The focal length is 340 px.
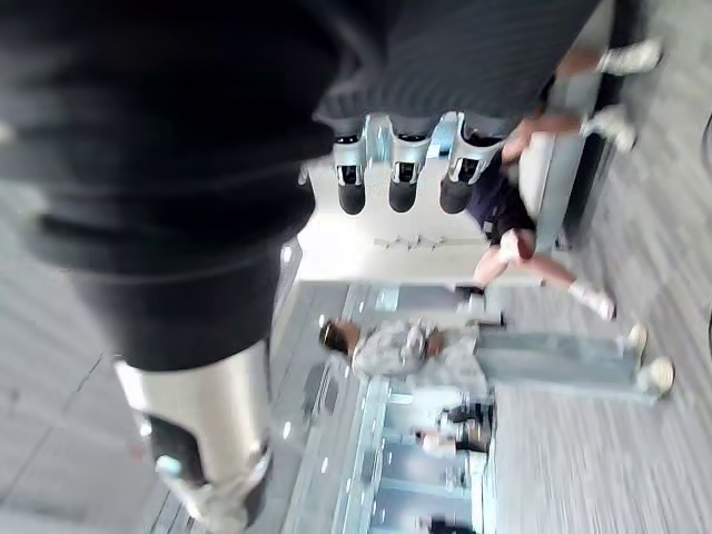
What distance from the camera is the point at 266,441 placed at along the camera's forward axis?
114 millimetres

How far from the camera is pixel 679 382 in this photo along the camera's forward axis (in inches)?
44.67

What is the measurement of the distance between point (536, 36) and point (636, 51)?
1.82 meters

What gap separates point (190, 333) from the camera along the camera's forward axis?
77 mm

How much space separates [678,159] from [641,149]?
253mm

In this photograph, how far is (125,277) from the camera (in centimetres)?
6.3

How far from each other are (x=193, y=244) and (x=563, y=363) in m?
1.47

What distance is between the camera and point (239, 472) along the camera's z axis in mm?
109

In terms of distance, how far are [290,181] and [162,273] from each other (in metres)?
0.03

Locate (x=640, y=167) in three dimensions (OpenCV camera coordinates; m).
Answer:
(1.210, -0.460, 1.379)

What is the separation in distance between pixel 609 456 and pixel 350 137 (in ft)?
6.78

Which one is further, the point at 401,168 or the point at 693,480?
the point at 693,480

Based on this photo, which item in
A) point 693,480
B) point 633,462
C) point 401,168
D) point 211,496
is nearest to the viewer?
point 211,496

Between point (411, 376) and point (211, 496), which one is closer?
point (211, 496)

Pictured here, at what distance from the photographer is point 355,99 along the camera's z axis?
79mm

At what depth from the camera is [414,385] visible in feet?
4.42

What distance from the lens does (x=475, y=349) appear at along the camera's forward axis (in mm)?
1269

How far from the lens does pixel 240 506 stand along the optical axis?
0.398ft

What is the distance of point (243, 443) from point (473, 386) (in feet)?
4.27

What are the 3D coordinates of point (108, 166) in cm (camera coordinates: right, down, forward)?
(-3.7, -1.8, 5.3)

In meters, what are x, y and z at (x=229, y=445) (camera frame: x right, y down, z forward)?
(-0.035, 0.050, 0.101)

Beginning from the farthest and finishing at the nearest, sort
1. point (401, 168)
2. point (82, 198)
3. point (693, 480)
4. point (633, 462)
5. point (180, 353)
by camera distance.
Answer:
point (633, 462) > point (693, 480) > point (401, 168) > point (180, 353) > point (82, 198)

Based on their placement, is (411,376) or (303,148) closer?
(303,148)
